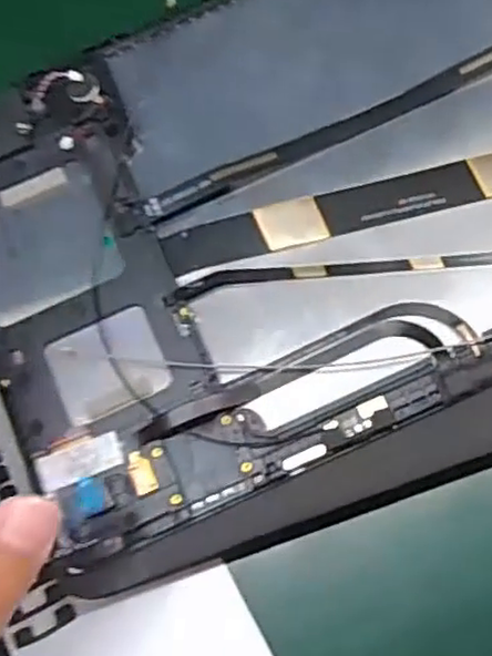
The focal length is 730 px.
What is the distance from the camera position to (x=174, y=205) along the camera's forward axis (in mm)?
233

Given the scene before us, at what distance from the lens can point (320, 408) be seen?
0.203 m

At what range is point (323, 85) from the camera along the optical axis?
239 millimetres

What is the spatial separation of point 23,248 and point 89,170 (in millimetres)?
31

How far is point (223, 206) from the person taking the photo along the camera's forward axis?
232mm

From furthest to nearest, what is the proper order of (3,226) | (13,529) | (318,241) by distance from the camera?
(3,226) → (318,241) → (13,529)

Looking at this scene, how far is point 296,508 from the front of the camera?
21.0 centimetres

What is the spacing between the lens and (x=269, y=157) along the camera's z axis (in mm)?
233

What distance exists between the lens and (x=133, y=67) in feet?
0.834

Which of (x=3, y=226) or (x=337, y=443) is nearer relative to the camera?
(x=337, y=443)

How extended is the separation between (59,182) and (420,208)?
111mm

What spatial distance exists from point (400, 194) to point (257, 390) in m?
0.072

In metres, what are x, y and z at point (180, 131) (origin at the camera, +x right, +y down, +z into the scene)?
(-0.018, -0.059, 0.244)

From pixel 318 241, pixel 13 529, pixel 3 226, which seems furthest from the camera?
pixel 3 226

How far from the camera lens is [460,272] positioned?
0.691 ft

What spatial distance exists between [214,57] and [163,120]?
2.6cm

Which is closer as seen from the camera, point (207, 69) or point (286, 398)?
point (286, 398)

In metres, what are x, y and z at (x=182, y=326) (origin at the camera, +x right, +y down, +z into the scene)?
(-0.017, 0.001, 0.222)

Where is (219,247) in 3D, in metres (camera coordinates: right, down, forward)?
(-0.006, -0.023, 0.230)

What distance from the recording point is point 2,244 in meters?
0.244

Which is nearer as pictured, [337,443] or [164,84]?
[337,443]

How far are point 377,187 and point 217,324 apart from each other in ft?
0.205

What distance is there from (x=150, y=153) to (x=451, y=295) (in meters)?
0.103
